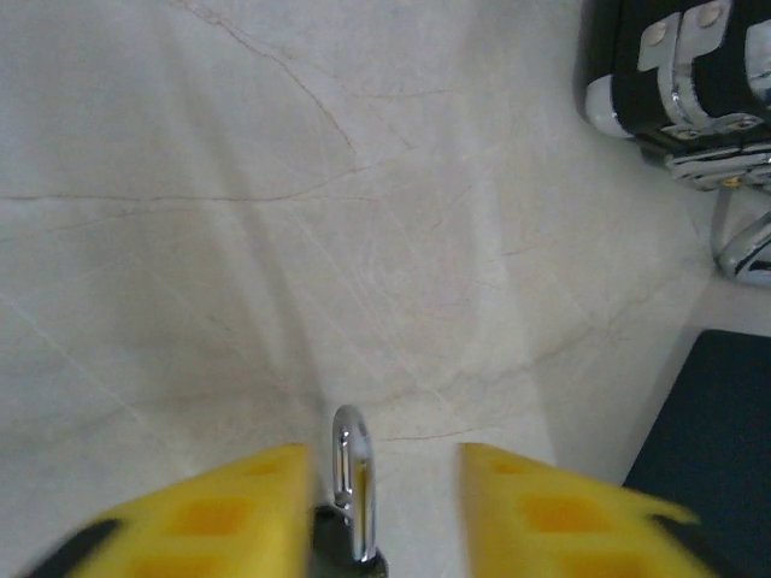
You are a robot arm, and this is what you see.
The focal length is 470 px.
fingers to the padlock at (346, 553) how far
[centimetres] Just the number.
2.1
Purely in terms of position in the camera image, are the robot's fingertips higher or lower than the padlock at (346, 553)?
higher
